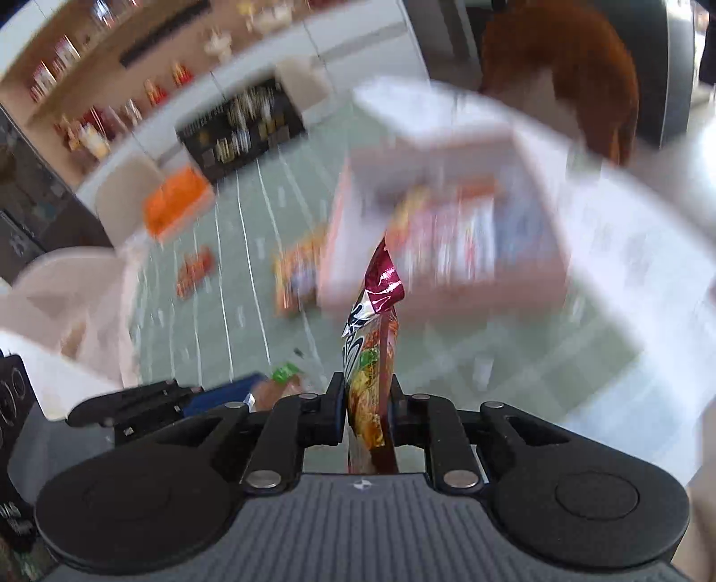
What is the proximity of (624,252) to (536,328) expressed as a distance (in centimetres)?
13.3

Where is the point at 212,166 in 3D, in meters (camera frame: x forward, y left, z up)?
(0.614, 0.320, 0.288)

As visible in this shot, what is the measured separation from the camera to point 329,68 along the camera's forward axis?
116.0cm

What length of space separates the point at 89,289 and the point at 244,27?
4.283 ft

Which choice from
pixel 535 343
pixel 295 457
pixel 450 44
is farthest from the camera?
pixel 450 44

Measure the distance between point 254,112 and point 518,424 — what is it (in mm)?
686

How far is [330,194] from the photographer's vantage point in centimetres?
46.3

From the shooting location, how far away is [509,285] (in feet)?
0.778

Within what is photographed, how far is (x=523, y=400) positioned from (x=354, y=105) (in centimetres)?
65.1

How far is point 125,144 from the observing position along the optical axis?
103.6cm

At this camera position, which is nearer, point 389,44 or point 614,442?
point 614,442

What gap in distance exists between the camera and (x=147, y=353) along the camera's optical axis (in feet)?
1.411

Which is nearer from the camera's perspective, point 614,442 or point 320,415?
point 320,415

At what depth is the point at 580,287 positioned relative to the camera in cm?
25.8

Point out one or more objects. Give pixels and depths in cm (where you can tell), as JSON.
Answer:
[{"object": "small red packet", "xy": [194, 271], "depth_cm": 46.9}, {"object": "green gridded desk", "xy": [232, 313], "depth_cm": 40.0}, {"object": "orange box", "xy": [179, 206], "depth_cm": 57.9}, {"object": "pink box", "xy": [447, 233], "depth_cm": 29.4}, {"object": "yellow packet", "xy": [297, 280], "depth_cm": 35.5}, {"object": "red snack bag", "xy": [371, 358]}]

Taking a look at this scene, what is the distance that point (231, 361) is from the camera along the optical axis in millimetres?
359

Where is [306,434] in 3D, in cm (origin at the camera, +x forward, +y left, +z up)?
(8.9, 1.6, -3.7)

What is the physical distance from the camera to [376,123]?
21.33 inches
